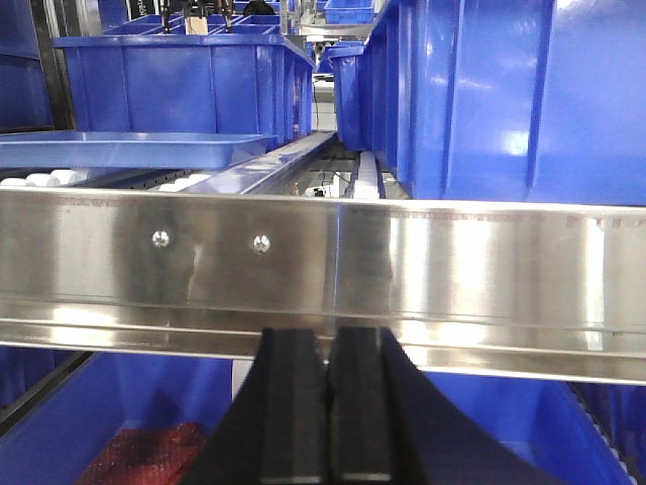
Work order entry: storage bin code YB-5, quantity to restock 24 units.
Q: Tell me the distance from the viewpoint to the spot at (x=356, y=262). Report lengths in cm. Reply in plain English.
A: Depth: 26.9 centimeters.
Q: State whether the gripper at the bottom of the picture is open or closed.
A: The gripper appears to be closed.
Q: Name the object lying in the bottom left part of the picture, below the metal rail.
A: a red, textured item
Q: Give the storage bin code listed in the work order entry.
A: YB-5
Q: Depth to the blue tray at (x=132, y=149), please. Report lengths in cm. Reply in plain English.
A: Depth: 50.0 centimeters.
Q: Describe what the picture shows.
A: A dark gripper points toward a shiny metal rail, with blue bins and containers behind it and a red textured item in a blue container below.
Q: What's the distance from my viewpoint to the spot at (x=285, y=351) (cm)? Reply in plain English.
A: I'd estimate 10.0 centimeters.
